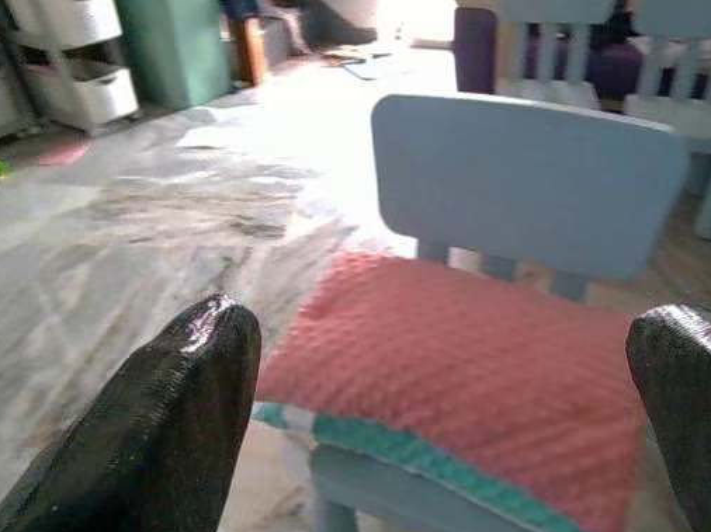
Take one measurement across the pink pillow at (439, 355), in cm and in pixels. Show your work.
Physical size ~ 40.2 cm
Edges: (309, 301), (637, 439)
Apparent size = sqrt((637 - 309)**2 + (439 - 301)**2) = 356 px
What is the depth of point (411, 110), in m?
0.69
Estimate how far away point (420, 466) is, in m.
0.65
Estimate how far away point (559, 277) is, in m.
0.72
